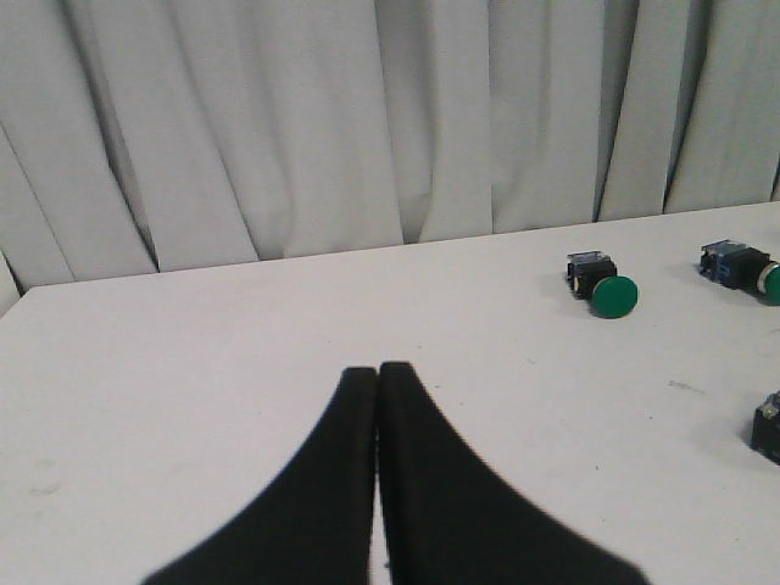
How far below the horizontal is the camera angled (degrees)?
~28 degrees
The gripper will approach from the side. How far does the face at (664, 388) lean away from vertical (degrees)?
~90 degrees
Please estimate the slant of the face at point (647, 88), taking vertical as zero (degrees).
~8 degrees
